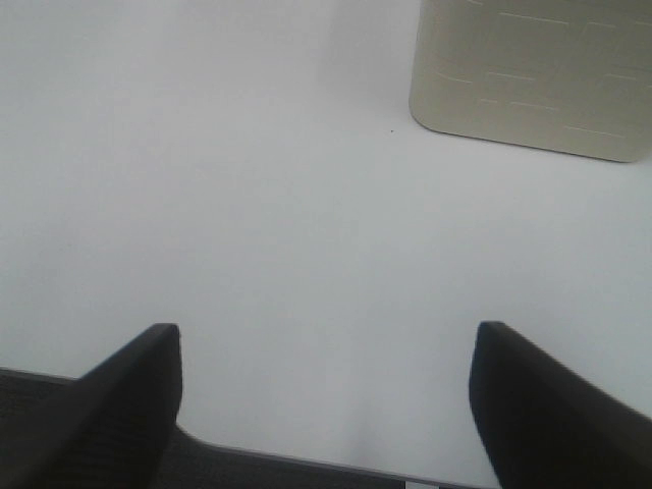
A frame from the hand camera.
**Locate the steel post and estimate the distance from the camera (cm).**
The camera can't see the steel post from here.

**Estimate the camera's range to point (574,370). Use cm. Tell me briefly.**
Looking through the camera, point (574,370) is about 34.1 cm away.

